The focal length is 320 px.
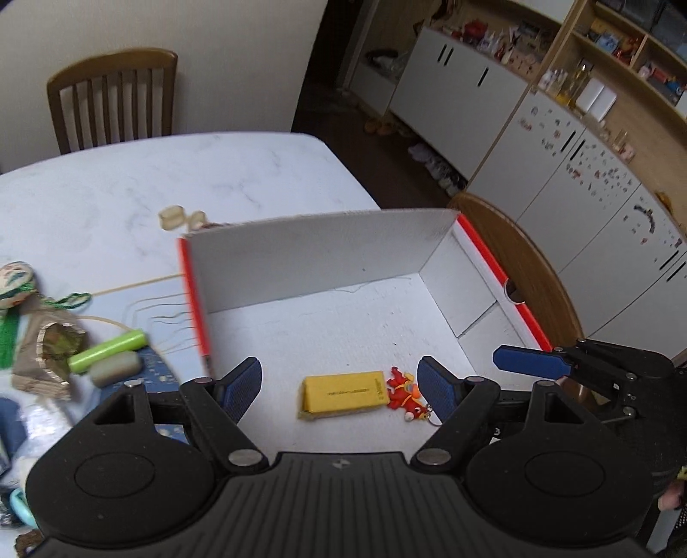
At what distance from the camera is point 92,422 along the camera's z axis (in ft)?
0.197

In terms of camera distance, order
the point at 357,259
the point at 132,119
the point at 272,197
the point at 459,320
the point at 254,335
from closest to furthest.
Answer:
the point at 254,335 < the point at 357,259 < the point at 459,320 < the point at 272,197 < the point at 132,119

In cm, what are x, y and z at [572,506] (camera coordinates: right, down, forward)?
(4.2, 4.0, 3.6)

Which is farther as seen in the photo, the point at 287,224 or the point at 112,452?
the point at 287,224

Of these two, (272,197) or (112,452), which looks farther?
(272,197)

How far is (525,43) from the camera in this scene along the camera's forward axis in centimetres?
142.9

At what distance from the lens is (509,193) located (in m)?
1.692

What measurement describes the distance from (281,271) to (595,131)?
1798 mm

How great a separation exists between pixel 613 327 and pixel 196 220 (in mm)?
1932

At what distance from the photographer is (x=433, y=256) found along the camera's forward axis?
381 mm

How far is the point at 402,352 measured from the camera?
1.092 feet

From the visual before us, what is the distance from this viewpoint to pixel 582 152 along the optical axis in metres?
1.219

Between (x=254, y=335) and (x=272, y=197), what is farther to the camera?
(x=272, y=197)

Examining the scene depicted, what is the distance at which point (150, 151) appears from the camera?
1.337ft

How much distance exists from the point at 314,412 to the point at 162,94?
3.590ft

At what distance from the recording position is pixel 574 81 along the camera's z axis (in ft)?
4.124

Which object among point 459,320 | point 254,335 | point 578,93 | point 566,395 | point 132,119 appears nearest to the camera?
point 566,395

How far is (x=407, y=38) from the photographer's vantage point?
2103mm

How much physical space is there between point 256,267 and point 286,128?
123.3cm

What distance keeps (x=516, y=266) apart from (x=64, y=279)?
68.4 cm

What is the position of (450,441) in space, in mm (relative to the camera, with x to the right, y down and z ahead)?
(25, 36, 65)

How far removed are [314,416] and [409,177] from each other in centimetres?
209.8

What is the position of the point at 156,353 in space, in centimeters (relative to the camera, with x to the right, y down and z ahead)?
(-16.8, 6.1, 25.5)
